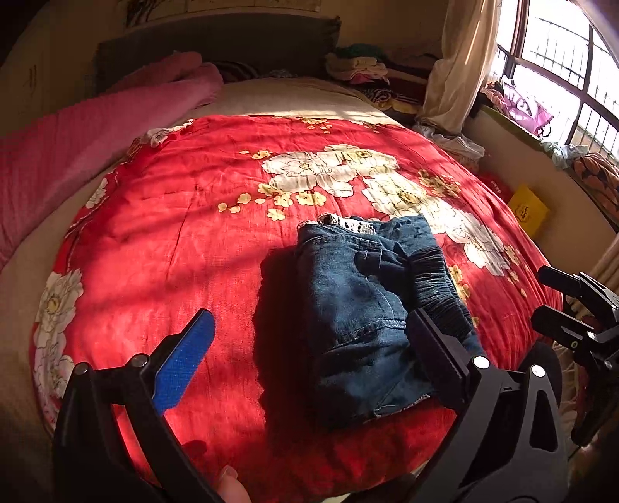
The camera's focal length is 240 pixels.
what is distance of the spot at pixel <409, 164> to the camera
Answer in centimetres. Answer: 49.1 centimetres
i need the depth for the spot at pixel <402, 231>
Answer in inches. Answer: 10.8 inches
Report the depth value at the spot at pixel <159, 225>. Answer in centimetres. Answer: 27.6 centimetres
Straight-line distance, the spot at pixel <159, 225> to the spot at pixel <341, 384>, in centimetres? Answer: 28.7 centimetres
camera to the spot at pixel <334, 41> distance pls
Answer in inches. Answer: 59.1 inches
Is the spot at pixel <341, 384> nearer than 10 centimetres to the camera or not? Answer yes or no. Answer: no
